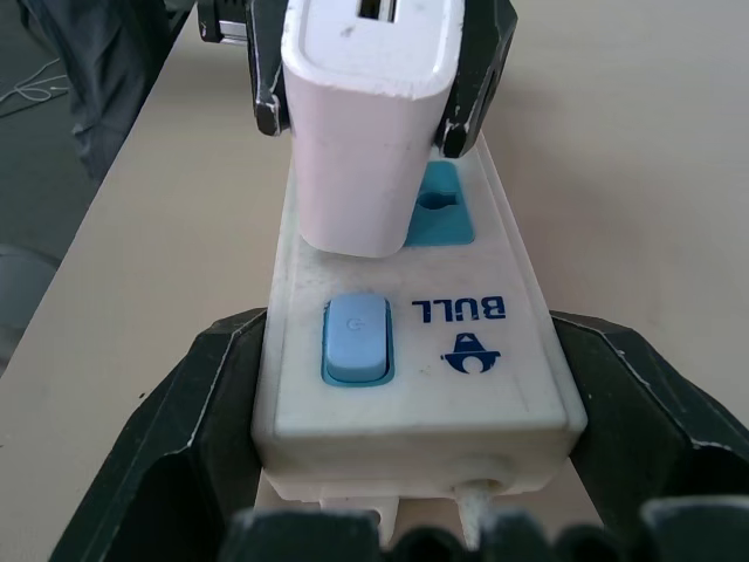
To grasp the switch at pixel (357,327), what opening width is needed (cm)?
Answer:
1.1
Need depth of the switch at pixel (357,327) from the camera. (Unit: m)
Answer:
0.084
